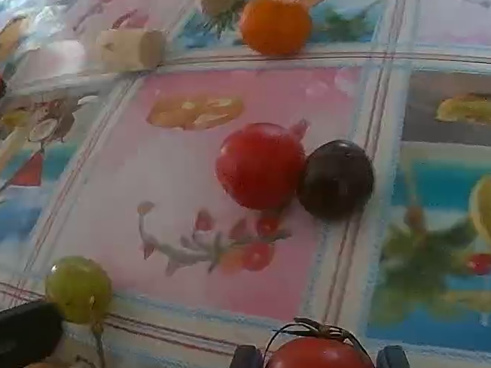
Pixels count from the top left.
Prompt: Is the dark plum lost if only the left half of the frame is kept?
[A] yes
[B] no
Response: [A]

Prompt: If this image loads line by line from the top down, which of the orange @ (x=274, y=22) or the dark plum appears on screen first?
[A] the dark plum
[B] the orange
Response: [B]

